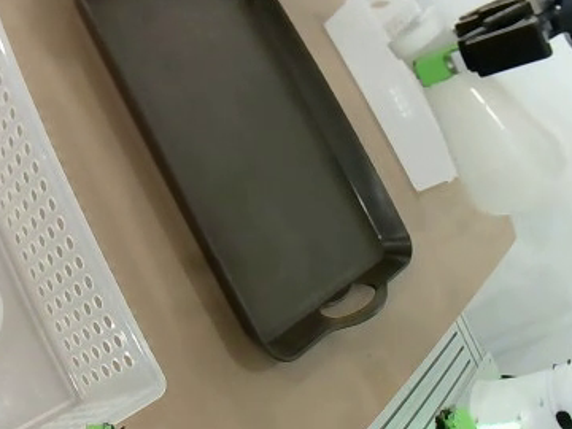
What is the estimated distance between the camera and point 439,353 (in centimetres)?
92.7

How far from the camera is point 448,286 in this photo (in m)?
0.74

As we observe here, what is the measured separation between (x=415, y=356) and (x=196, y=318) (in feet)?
0.98

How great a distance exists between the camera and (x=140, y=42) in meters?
0.49

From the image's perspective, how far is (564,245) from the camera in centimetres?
156.1

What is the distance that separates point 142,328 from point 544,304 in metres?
1.55

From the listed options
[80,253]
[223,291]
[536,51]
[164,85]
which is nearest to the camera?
[80,253]

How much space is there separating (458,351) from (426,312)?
36.4 centimetres

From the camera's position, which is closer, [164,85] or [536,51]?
[536,51]

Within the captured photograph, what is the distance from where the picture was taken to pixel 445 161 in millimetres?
736

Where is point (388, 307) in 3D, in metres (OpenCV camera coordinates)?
(0.112, 0.100, 0.613)

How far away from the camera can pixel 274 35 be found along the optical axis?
2.119 feet

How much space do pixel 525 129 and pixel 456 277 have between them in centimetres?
36.4

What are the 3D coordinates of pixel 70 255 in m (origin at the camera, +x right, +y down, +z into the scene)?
(-0.117, 0.021, 0.299)

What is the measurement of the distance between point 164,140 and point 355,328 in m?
0.26

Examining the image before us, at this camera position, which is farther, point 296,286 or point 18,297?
point 296,286

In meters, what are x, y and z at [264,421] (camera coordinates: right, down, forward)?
(-0.016, 0.160, 0.425)

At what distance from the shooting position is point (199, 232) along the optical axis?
1.419 ft

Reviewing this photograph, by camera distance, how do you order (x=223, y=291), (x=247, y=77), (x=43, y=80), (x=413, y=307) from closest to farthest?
(x=43, y=80)
(x=223, y=291)
(x=247, y=77)
(x=413, y=307)

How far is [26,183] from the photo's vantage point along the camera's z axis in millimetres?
308

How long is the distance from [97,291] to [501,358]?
171.5cm

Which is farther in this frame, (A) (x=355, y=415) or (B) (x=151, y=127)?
(A) (x=355, y=415)

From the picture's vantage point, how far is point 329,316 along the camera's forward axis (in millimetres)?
511
